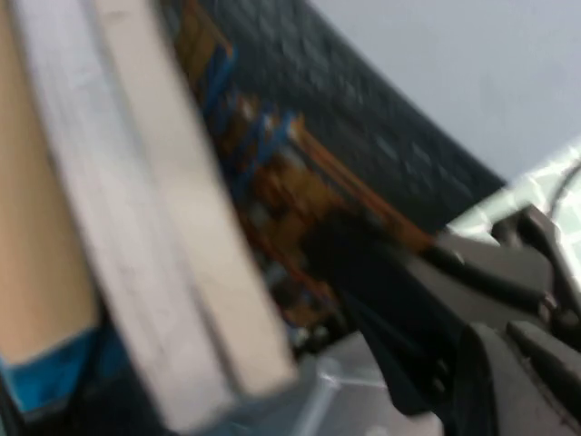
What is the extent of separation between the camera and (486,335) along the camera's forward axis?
0.105 metres

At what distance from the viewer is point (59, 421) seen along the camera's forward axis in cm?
23.3

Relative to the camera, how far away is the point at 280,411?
0.947ft

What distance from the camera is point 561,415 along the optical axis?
77 millimetres

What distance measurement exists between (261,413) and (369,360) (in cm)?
7.3

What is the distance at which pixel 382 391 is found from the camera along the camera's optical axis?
317mm

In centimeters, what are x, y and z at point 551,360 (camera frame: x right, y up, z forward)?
(4.4, -2.3, 9.6)

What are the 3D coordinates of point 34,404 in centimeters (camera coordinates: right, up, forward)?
(-10.2, -7.2, 22.1)

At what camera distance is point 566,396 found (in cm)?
8.8

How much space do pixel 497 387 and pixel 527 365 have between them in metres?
0.011

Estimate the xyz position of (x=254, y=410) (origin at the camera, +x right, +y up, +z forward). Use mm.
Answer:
(-19, -95, 283)

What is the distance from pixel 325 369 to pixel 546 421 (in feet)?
0.787

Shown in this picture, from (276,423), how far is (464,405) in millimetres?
193

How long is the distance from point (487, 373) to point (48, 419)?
0.200 meters

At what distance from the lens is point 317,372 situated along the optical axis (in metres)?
0.305

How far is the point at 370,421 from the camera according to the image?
0.307 m

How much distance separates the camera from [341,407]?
0.993 ft
